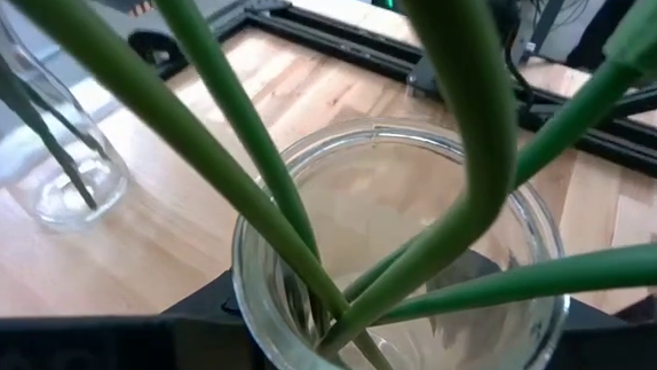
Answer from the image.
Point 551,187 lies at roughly 44 cm from the camera.
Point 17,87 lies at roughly 17 cm from the camera.
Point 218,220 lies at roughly 22 cm from the camera.
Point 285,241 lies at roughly 7 cm from the camera.
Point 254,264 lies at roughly 7 cm from the camera.
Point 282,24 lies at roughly 62 cm from the camera.
